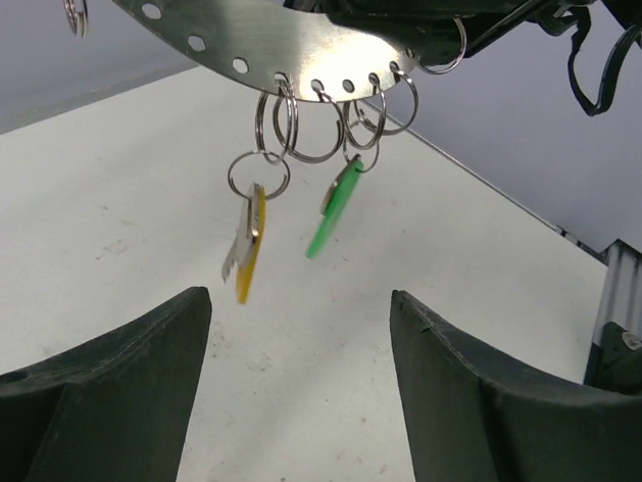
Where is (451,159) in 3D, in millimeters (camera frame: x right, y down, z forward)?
(232, -144, 789)

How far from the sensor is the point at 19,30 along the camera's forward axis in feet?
1.596

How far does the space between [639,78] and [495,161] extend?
0.234 meters

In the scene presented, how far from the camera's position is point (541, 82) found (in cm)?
69.1

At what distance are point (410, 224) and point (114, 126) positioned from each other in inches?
16.24

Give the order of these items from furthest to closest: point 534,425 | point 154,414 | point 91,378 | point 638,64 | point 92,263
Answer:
1. point 638,64
2. point 92,263
3. point 154,414
4. point 91,378
5. point 534,425

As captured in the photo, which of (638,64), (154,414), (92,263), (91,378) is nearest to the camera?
(91,378)

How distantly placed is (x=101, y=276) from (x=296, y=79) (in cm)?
37.5

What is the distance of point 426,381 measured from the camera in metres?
0.101

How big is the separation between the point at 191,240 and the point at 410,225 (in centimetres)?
29.9

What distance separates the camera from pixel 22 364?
0.353 m

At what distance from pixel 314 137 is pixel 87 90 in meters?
0.324

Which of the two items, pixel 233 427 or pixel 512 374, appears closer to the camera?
pixel 512 374

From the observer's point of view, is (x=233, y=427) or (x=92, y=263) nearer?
(x=233, y=427)

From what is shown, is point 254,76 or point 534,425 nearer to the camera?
point 534,425

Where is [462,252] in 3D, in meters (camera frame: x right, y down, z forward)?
(0.196, 0.016, 0.613)

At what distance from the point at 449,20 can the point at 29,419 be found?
175 millimetres

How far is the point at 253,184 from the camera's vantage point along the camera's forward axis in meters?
0.570

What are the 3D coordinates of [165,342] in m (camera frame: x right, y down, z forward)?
(-0.038, 0.025, 0.106)

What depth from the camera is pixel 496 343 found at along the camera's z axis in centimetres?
52.6

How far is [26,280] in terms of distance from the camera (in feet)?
1.307

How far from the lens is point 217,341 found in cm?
42.0

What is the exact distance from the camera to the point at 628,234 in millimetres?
733
